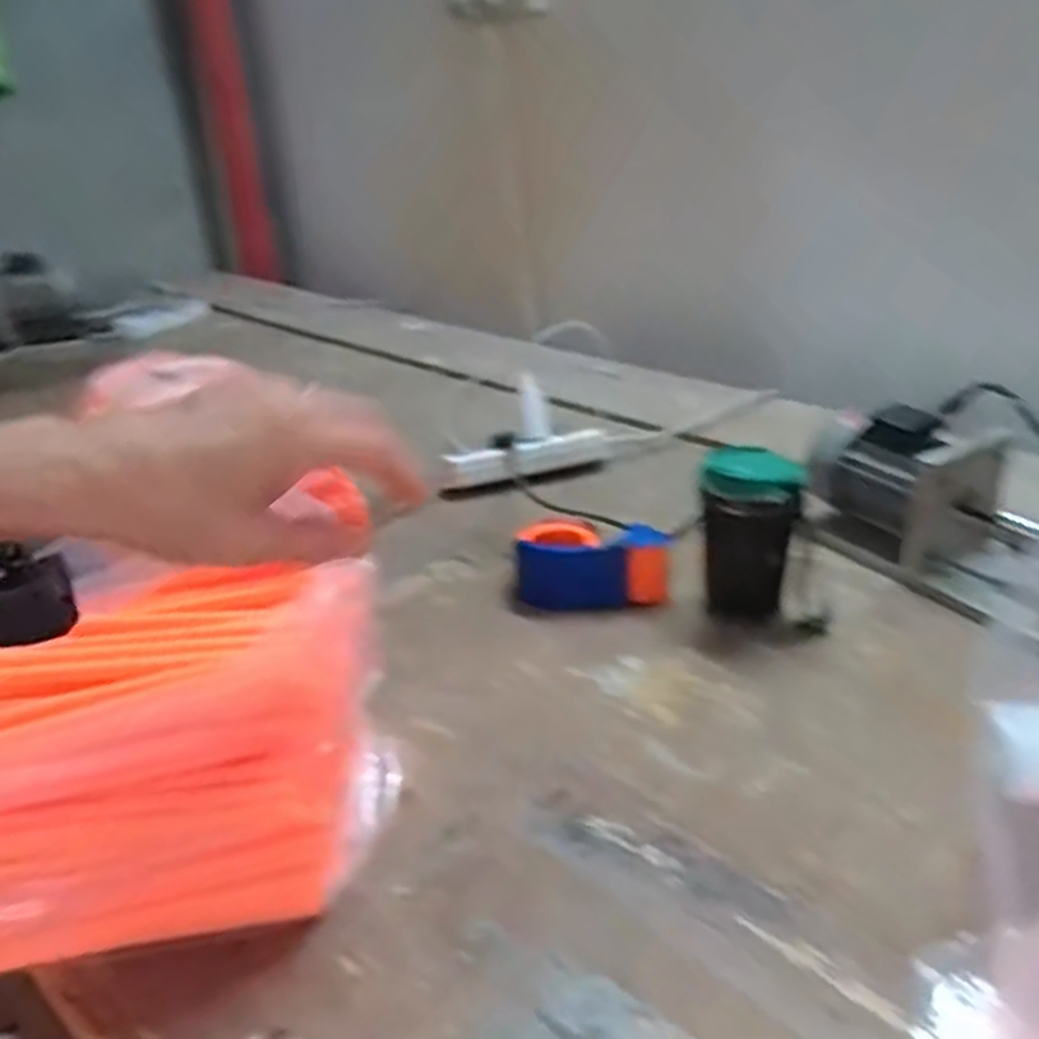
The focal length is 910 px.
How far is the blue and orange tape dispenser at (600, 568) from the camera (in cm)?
82.7
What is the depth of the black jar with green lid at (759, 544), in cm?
75.8
